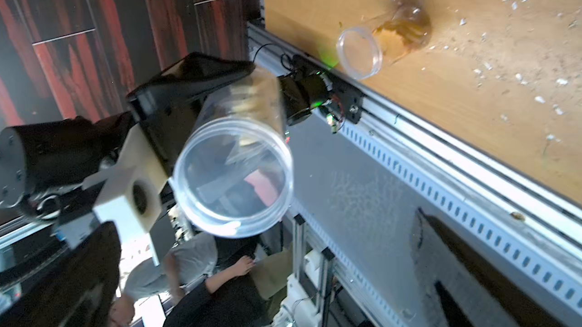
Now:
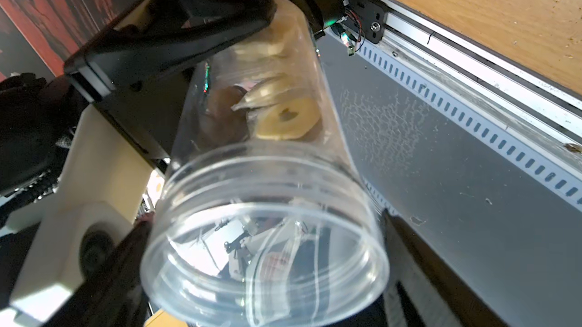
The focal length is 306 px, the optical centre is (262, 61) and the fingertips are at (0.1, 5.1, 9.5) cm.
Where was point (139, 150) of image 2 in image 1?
[161, 161]
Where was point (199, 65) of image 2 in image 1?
[209, 95]
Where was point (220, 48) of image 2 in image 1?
[221, 86]
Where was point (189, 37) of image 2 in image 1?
[205, 79]
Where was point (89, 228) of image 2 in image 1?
[136, 181]
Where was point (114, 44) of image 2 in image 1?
[162, 81]
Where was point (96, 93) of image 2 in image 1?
[143, 114]
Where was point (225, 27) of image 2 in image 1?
[224, 74]
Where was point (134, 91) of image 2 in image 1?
[166, 115]
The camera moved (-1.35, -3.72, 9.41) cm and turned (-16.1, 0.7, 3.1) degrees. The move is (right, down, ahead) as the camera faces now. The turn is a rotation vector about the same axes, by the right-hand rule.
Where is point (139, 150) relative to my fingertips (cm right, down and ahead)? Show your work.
In image 1: (161, 161)
Lens distortion: small
Without the rotation = (161, 161) rotated by (16.1, -0.7, -3.1) degrees = (165, 77)
Disparity in y = 77 - 150 = -73 px
Pixels from centre = 77 - 61 = 16 px
Depth = (focal length * move down - pixels from centre * move ahead) / disparity = (306 * (-3.72) - 16 * 9.41) / (-73) = (-1138.32 - 150.56) / (-73) = -1288.88 / (-73) = 17.7 cm
Right of the camera ≈ -7.2 cm
Down from the camera ≈ 4.8 cm
From the fingertips = (right, down, depth) - fingertips = (-7.2, 4.8, 17.7) - (0.1, 5.1, 9.5) = (-7.3, -0.3, 8.2) cm
Is that point where the fingertips would close? no
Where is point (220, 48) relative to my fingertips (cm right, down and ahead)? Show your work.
In image 1: (221, 86)
Lens distortion: small, but non-square pixels can throw off triangulation
Depth ≈ 13.5 cm
Right of the camera = (x - centre x) * depth / focal length = (220 - 262) * 13.5 / 306 = -1.9 cm
Down from the camera = (y - centre y) * depth / focal length = (48 - 61) * 13.5 / 306 = -0.6 cm
From the fingertips = (right, down, depth) - fingertips = (-1.9, -0.6, 13.5) - (0.1, 5.1, 9.5) = (-2.0, -5.7, 4.0) cm
Is that point where the fingertips would close? no
